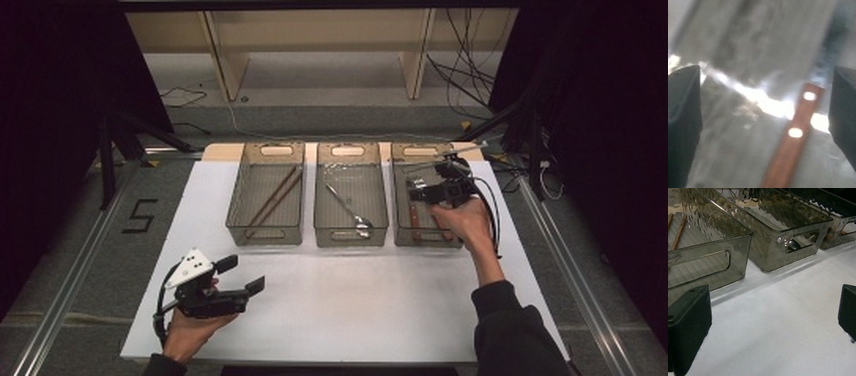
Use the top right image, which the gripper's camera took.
Operator: Give the depth of the knife located at [789, 154] relative to the camera.
A: 20.2 cm
B: 10.5 cm
Robot: A
Operator: the spot at [671, 0] or the spot at [752, 8] nearer to camera
A: the spot at [752, 8]
B: the spot at [671, 0]
Robot: A
Operator: is the spot at [675, 107] nearer to camera compared to the spot at [836, 9]
A: Yes
B: No
Robot: A
Operator: Give me the range from the camera to the spot at [777, 112].
A: 40.0 cm
B: 21.4 cm
Robot: B
Operator: Depth of the spot at [827, 186] from the viewer?
A: 31.5 cm
B: 7.5 cm
C: 12.2 cm
D: 19.6 cm
Robot: D
Operator: How far from the spot at [671, 0] is the knife located at [789, 154]?
A: 118.1 cm
B: 62.3 cm
C: 17.4 cm
D: 32.9 cm
Robot: C
Operator: Does the spot at [799, 124] sit beyond the 10 cm mark from the camera?
A: No
B: Yes
Robot: B
Operator: I want to know how far the spot at [752, 8] is from the spot at [827, 186].
A: 12.3 cm
B: 22.4 cm
C: 6.7 cm
D: 3.7 cm
Robot: A
